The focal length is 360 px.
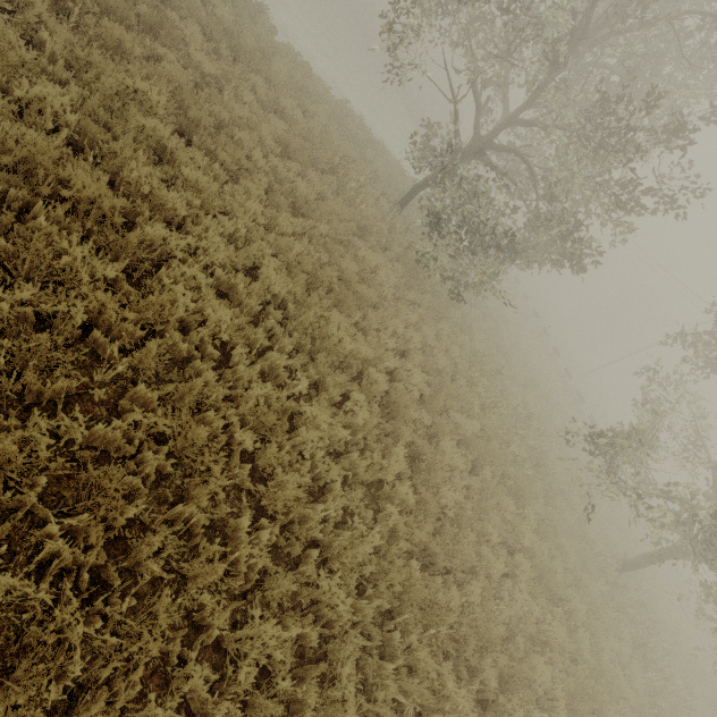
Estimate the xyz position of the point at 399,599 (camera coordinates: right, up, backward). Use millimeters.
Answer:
(600, -3488, -5242)

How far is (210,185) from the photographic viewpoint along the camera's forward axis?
628 centimetres

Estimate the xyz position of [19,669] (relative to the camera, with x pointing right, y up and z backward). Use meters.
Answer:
(-2.30, -2.12, -2.44)

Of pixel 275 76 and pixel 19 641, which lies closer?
pixel 19 641

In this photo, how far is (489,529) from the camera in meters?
7.69

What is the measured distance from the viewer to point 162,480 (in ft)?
12.6

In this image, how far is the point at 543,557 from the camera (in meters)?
9.10

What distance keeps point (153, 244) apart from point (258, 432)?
2924mm

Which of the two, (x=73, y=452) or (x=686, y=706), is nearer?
(x=73, y=452)

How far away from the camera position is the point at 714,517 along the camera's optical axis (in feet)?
28.2

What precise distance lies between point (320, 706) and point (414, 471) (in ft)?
13.9

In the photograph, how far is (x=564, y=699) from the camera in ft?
22.8

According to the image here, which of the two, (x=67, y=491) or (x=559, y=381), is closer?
(x=67, y=491)

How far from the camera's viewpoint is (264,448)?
4700 millimetres

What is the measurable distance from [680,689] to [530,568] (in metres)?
9.21

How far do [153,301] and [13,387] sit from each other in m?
1.54

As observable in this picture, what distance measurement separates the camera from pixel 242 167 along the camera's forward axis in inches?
314

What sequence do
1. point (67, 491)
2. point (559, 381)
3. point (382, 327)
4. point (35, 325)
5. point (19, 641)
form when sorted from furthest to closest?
point (559, 381) → point (382, 327) → point (35, 325) → point (67, 491) → point (19, 641)

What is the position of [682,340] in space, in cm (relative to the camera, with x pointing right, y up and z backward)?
(1169, 63, -1317)

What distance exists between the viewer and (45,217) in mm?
4051

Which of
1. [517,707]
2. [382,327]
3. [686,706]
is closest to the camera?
[517,707]

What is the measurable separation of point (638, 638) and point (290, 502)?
1319 cm
